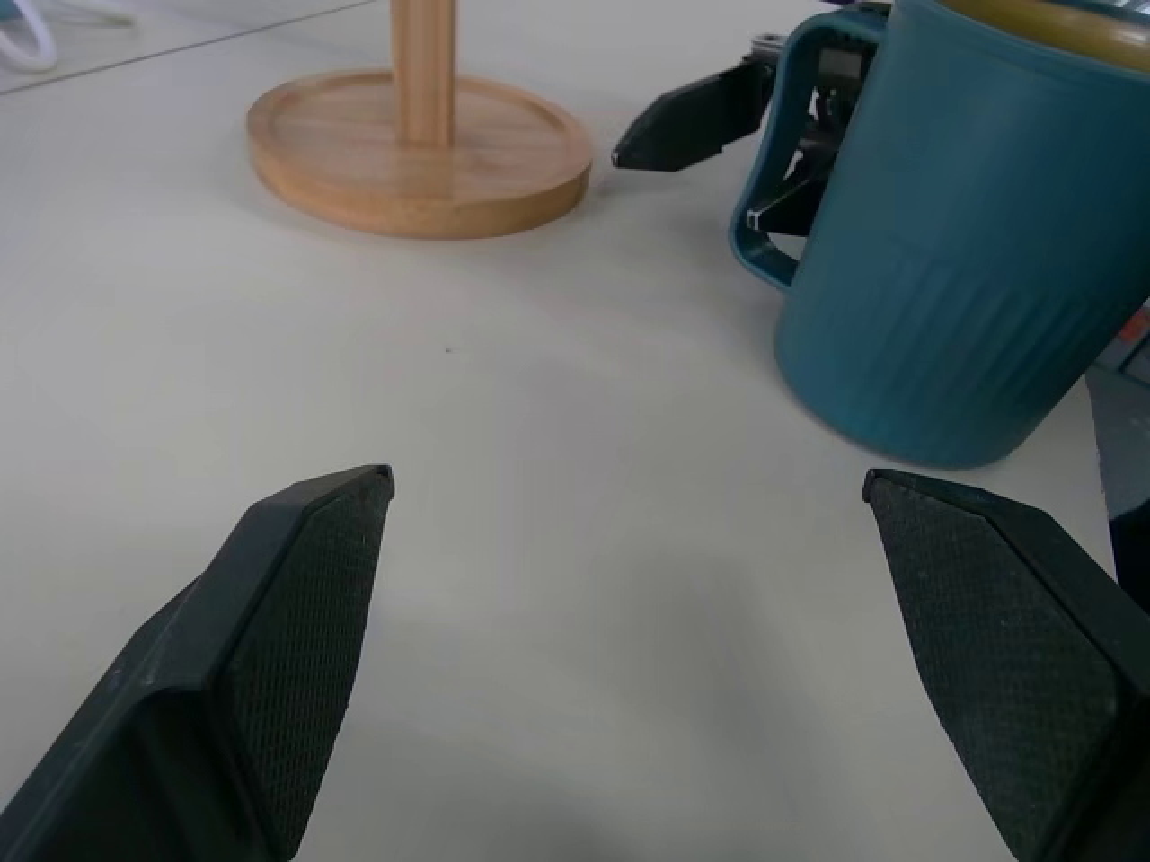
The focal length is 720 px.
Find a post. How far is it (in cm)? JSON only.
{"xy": [421, 26], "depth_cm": 24.5}
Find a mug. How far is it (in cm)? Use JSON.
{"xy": [973, 268], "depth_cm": 15.5}
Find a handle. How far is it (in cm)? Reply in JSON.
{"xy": [757, 252], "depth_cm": 22.5}
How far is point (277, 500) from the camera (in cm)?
7.8
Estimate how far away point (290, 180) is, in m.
0.244
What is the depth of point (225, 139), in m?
0.274
